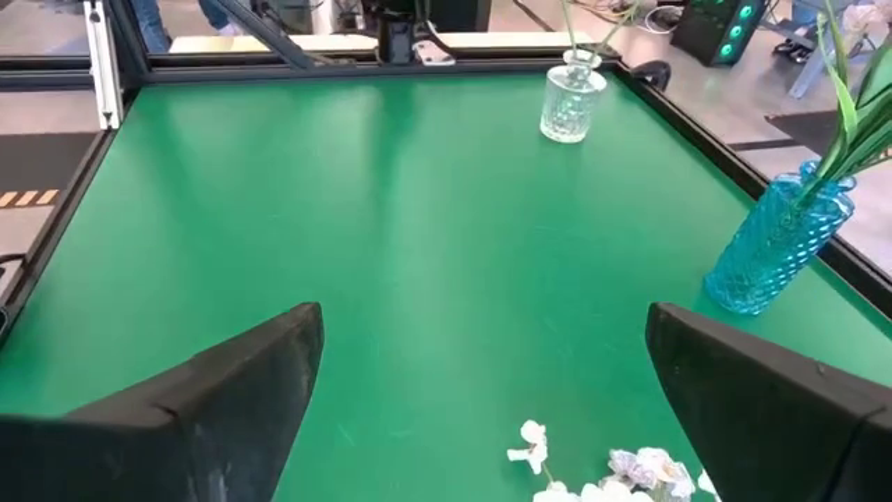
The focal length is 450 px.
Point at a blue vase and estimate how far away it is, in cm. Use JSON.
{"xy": [797, 216], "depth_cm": 33.2}
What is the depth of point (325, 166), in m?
0.52
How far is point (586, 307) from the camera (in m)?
0.40
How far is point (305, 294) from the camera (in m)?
0.39
